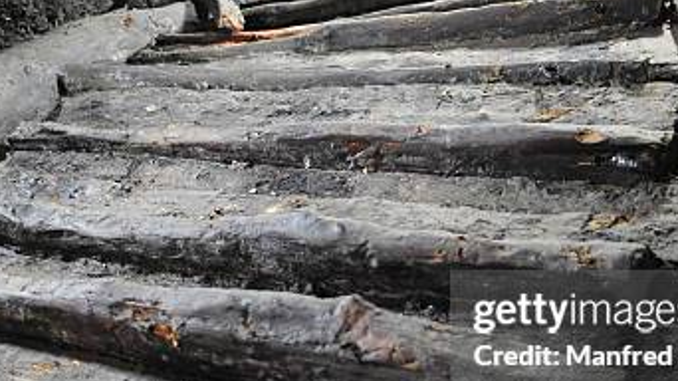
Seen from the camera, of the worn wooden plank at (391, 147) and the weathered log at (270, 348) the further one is the worn wooden plank.
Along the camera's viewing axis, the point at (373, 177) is 143 centimetres out.
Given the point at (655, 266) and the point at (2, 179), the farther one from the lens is the point at (2, 179).
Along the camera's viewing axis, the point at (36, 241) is 141 centimetres out.
